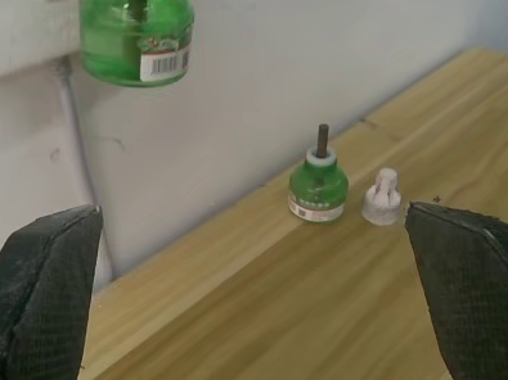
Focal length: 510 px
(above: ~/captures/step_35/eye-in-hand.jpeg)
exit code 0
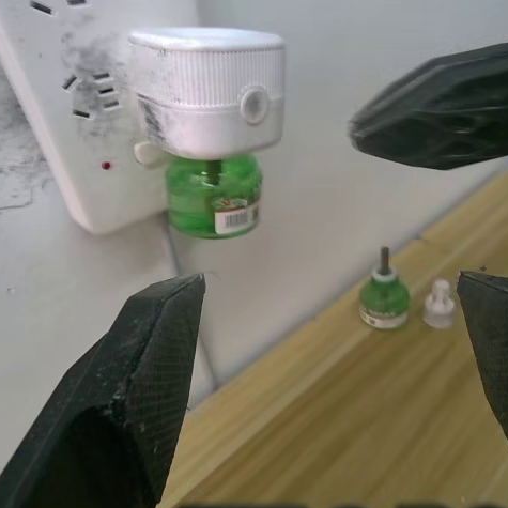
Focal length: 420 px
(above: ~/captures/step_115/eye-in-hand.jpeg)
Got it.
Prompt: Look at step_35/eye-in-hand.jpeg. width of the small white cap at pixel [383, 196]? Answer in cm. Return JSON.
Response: {"answer_cm": 2.6}

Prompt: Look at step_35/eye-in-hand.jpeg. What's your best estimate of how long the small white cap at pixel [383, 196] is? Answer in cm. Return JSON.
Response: {"answer_cm": 4.2}

